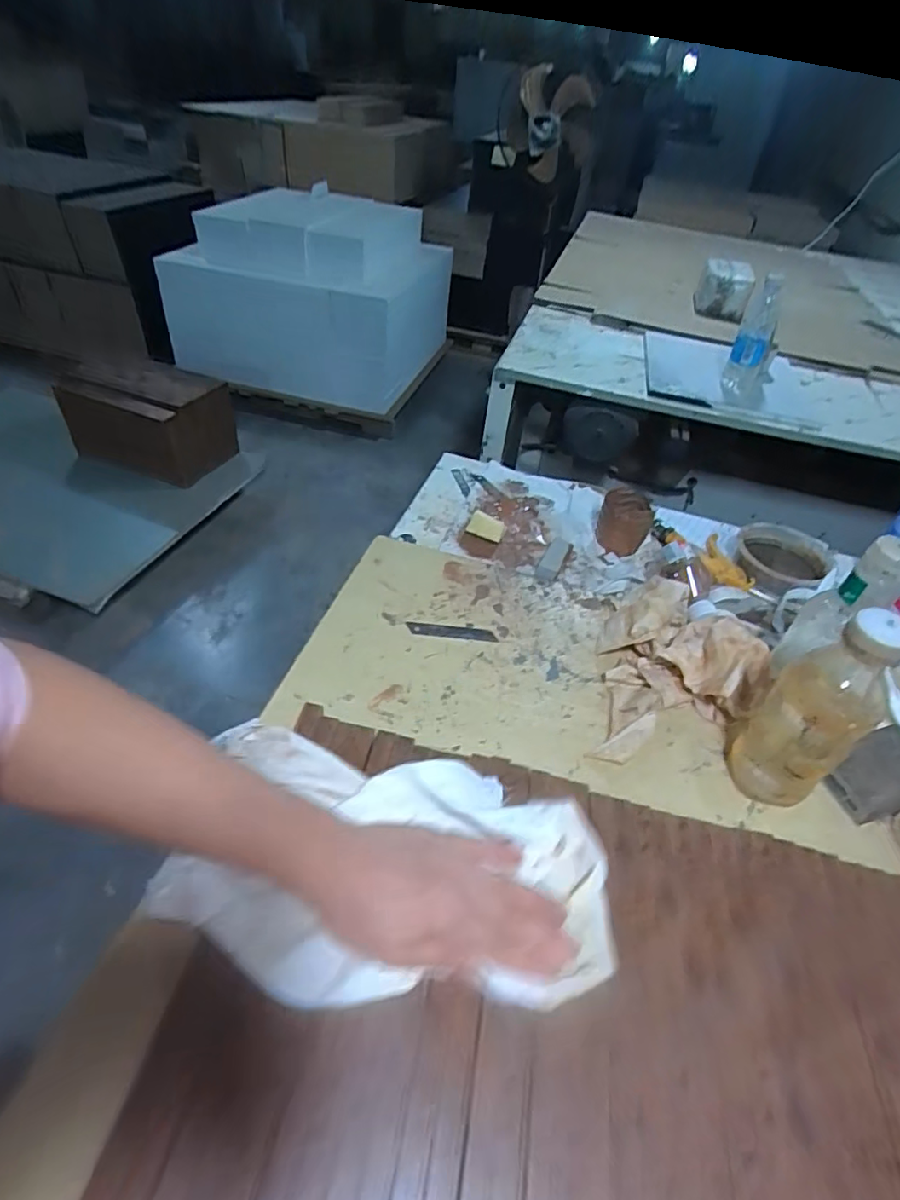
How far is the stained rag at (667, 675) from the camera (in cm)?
61.1
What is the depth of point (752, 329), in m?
1.137
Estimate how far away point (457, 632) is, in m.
0.651
